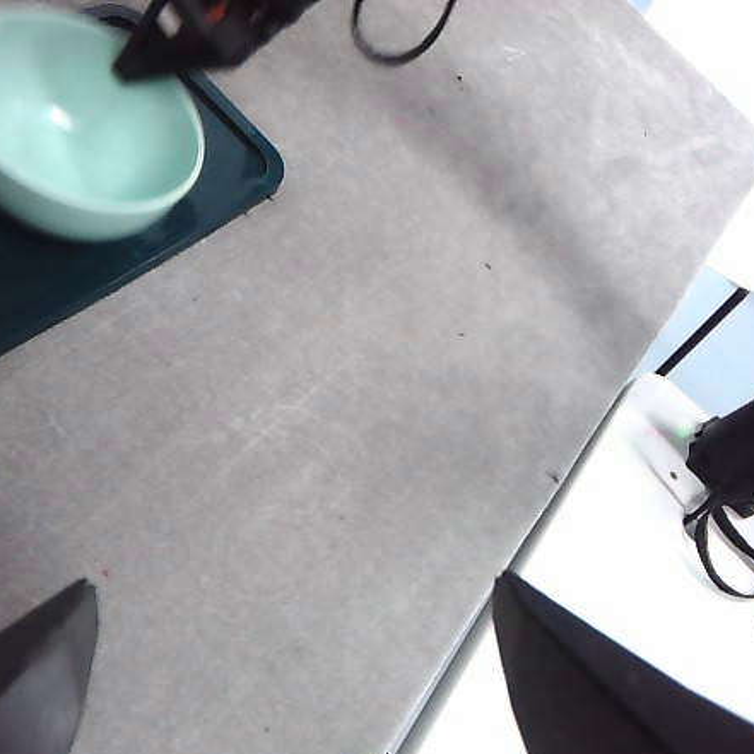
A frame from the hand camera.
If the right half of the photo were blacked out, could you still see the bowl at [82, 153]?

yes

With sorted(objs, key=lambda o: -o.x), would the bowl at [82, 153] appear before or after a detection at the image's centre column?

after

